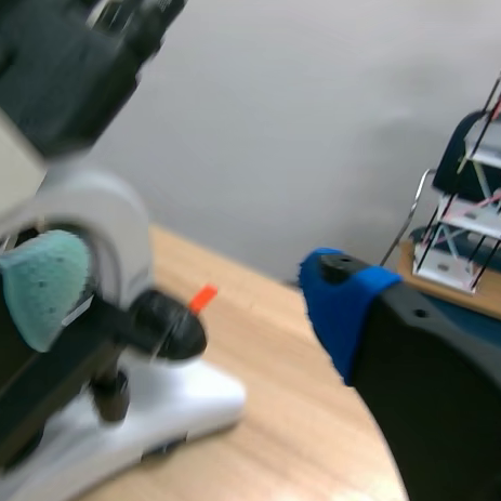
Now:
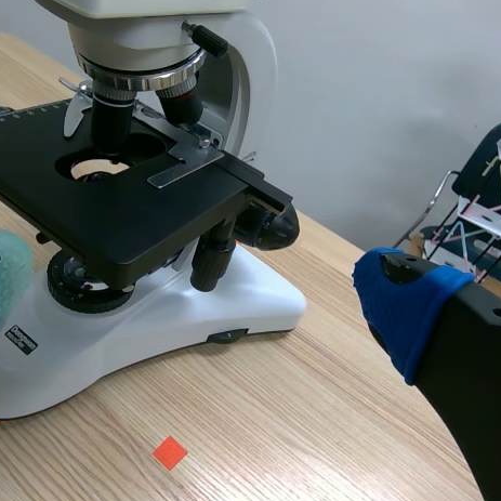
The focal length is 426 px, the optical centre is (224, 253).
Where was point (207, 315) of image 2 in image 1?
[133, 437]
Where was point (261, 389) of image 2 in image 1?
[206, 499]
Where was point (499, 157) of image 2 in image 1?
[466, 156]
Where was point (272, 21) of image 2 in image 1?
[214, 61]
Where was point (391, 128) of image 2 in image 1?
[359, 138]
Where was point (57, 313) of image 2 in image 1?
out of view
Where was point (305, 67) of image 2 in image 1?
[258, 98]
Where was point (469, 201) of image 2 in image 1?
[449, 200]
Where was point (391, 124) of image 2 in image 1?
[358, 134]
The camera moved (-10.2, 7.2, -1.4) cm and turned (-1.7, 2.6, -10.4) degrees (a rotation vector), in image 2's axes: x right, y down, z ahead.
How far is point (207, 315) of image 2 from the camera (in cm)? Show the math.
In image 1: (133, 437)
Lens distortion: small
With the camera's turn undone = (133, 437) rotated by (1.7, -2.6, 10.4) degrees = (83, 403)
Disparity in x = 83 - 207 = -124 px
Pixels from centre = 83 - 224 = -141 px
Depth = (focal length × move right - pixels from centre × move ahead) / disparity = (426 × (-10.2) - (-141) × (-1.4)) / (-124) = (-4345.2 - 197.4) / (-124) = -4542.6 / (-124) = 36.6 cm
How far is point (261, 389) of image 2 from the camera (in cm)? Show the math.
In image 1: (206, 499)
Lens distortion: small
With the camera's turn undone = (206, 499) rotated by (1.7, -2.6, 10.4) degrees = (145, 475)
Disparity in x = 145 - 261 = -116 px
Pixels from centre = 145 - 224 = -79 px
Depth = (focal length × move right - pixels from centre × move ahead) / disparity = (426 × (-10.2) - (-79) × (-1.4)) / (-116) = (-4345.2 - 110.6) / (-116) = -4455.8 / (-116) = 38.4 cm
